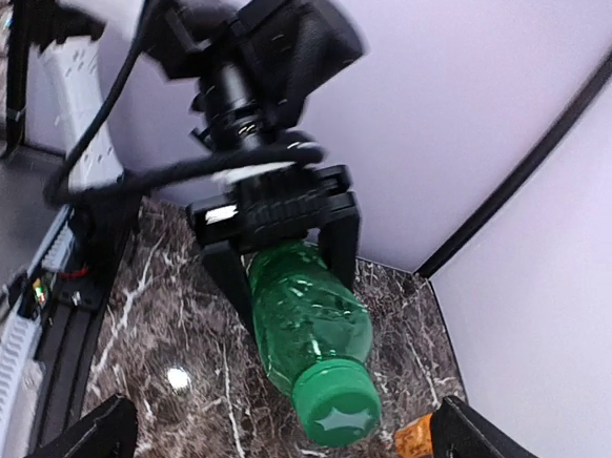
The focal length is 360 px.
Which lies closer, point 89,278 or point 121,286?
point 89,278

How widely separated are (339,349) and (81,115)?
0.40 m

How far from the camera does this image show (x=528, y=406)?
551mm

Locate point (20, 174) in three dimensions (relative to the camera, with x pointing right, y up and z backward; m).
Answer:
(-0.508, 0.102, -0.498)

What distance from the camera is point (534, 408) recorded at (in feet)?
1.76

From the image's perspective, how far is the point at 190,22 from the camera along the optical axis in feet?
0.68

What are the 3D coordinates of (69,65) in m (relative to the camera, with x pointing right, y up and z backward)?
(-0.271, 0.194, -0.327)

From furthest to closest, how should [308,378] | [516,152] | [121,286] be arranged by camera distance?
[516,152] → [121,286] → [308,378]

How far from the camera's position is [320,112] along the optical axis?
596mm

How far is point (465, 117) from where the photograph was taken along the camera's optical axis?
62.5 cm

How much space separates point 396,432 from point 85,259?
562 millimetres

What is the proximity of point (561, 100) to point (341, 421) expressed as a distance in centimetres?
80.5

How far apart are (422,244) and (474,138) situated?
0.31 meters

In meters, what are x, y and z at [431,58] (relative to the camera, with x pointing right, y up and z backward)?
(0.215, 0.288, -0.539)

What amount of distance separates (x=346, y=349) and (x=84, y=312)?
428 mm

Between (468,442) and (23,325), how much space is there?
50.4cm

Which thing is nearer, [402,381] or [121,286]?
[121,286]

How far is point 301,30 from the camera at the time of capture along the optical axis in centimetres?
18.1

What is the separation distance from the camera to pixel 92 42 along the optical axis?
347 millimetres

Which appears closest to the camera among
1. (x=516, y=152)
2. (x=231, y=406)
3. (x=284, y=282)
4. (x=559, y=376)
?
(x=284, y=282)

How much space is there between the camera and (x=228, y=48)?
0.744 ft

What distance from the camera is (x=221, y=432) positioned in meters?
0.41

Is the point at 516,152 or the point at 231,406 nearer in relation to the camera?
the point at 231,406
